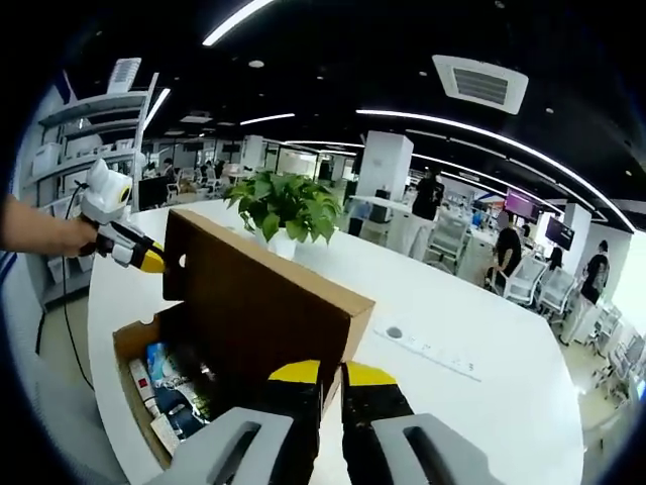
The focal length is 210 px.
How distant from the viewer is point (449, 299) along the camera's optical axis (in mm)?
669

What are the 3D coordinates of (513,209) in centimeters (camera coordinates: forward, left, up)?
(213.7, -254.7, 71.9)

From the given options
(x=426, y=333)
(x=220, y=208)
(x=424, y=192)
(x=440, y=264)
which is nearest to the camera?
(x=426, y=333)

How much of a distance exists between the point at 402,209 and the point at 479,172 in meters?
4.147

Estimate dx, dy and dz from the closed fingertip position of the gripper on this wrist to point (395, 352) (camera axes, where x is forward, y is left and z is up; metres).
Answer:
(0.285, -0.123, -0.139)

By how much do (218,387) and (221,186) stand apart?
594.1 cm

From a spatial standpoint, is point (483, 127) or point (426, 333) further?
point (483, 127)

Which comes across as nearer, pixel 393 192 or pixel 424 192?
pixel 424 192

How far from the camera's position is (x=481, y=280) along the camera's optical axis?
2.457 meters

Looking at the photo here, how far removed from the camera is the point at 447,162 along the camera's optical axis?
5.145 metres

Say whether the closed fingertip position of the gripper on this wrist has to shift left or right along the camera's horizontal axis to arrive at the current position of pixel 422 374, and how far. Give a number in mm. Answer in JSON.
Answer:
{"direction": "right", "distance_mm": 170}

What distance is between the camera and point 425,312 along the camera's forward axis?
57.2 cm

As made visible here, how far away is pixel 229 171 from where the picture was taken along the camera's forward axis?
16.791 feet

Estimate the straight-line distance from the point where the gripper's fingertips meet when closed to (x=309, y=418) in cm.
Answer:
7.2

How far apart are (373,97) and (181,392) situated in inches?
173.58

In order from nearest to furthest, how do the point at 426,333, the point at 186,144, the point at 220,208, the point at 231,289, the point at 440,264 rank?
the point at 231,289, the point at 426,333, the point at 220,208, the point at 440,264, the point at 186,144

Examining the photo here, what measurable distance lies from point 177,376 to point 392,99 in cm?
434.7

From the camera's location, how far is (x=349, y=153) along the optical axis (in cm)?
556.7

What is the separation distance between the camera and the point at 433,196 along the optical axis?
2.419 m

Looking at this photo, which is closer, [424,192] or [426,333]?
[426,333]

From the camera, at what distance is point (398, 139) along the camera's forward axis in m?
4.714

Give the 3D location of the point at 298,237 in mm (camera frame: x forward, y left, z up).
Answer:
(628, 100, 68)

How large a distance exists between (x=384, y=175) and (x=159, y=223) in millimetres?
5258

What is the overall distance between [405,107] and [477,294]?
12.884 ft

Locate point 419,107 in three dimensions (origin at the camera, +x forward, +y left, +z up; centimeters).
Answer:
(293.9, -160.4, 281.2)

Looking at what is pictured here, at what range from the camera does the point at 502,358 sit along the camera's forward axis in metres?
0.397

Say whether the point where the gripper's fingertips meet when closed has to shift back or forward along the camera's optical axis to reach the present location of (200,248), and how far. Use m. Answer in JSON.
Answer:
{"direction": "forward", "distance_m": 0.118}
